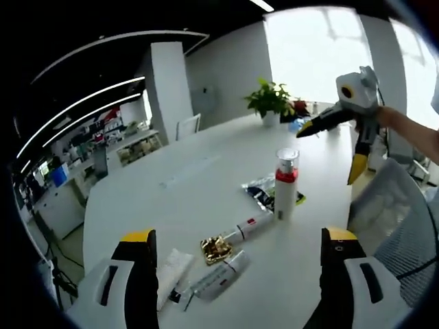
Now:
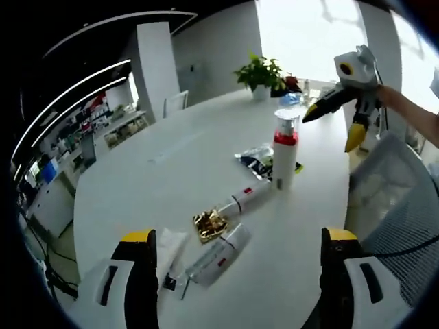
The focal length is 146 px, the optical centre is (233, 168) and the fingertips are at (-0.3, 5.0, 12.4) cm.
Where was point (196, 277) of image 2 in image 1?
[199, 293]
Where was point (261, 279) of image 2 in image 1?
[258, 299]
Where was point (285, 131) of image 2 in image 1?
[286, 170]
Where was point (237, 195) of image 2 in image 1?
[241, 225]
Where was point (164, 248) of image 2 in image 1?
[172, 266]
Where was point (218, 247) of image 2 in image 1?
[221, 269]
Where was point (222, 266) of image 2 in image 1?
[223, 286]
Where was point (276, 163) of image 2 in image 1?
[278, 197]
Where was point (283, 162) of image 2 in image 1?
[284, 197]
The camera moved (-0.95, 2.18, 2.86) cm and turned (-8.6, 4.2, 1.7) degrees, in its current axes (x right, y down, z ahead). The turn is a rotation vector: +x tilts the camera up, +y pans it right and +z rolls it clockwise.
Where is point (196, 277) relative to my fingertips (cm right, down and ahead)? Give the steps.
Same point in image 1: (199, 293)
Lens distortion: too large to triangulate
Depth by eye ~ 15.4 cm
Right of the camera ~ -5.1 cm
Down from the camera ~ 15.0 cm
From the fingertips = (right, down, depth) - fingertips = (-5.1, 15.0, 15.4) - (-0.3, 5.0, 12.4) = (-4.8, 10.0, 3.0) cm
Between the fingers? no
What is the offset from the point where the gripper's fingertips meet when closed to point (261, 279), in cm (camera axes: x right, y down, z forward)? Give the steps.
Same point in image 1: (258, 299)
Lens distortion: too large to triangulate
Depth by eye ~ 16.3 cm
Right of the camera ~ 4.1 cm
Down from the camera ~ 16.3 cm
From the fingertips = (right, down, depth) - fingertips = (4.1, 16.3, 16.3) - (-0.3, 5.0, 12.4) = (4.4, 11.3, 3.9) cm
Between the fingers? no
